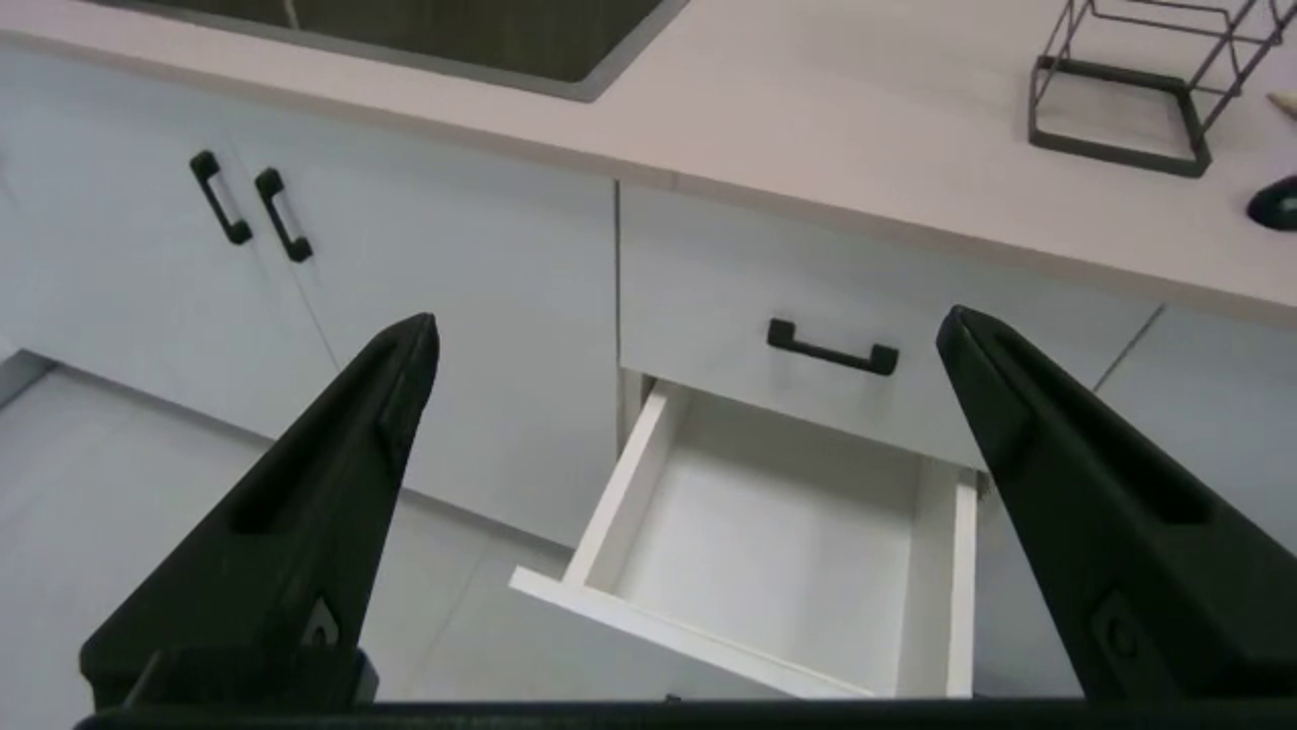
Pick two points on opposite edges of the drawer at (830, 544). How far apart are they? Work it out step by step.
Real size ≈ 34.4 cm
Edge pixels: (581, 538), (972, 548)
Apparent size = sqrt((972 - 581)^2 + (548 - 538)^2) = 391 px
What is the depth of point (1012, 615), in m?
0.731
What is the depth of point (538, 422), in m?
0.757
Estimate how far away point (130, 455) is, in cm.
111.0
